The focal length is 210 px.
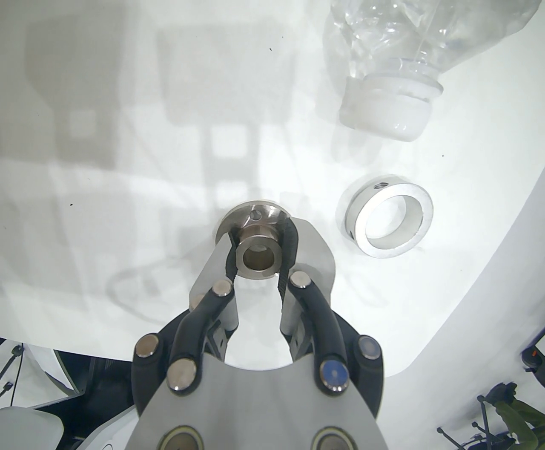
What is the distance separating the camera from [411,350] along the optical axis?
8.03 inches

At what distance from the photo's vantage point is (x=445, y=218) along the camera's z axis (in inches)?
5.79

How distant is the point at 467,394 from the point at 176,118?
2.502m

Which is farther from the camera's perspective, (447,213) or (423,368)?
(423,368)

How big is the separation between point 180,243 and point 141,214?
0.031 meters

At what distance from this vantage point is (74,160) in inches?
4.67

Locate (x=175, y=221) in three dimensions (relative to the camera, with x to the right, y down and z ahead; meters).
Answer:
(-0.061, -0.002, 0.139)

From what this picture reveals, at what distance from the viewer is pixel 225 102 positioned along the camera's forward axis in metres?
0.113

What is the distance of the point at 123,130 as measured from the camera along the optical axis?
115 mm

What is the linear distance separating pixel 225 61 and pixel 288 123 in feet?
0.152

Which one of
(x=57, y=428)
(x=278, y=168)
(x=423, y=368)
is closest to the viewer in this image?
(x=278, y=168)

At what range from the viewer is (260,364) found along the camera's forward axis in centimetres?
20.6

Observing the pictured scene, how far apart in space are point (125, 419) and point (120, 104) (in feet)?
2.094

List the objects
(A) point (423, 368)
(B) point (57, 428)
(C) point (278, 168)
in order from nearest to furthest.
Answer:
(C) point (278, 168) < (B) point (57, 428) < (A) point (423, 368)

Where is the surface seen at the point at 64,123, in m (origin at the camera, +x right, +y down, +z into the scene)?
(-0.114, -0.058, 0.109)

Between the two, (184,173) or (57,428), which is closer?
(184,173)

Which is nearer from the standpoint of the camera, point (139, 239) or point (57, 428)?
point (139, 239)

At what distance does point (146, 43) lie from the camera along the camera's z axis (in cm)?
10.0

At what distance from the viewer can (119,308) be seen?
165 millimetres

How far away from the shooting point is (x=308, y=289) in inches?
3.08

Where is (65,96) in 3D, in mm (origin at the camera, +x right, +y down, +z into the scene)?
(-110, -71, 104)

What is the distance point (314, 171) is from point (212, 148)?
6.4 centimetres

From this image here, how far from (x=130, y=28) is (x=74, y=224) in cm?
12.3
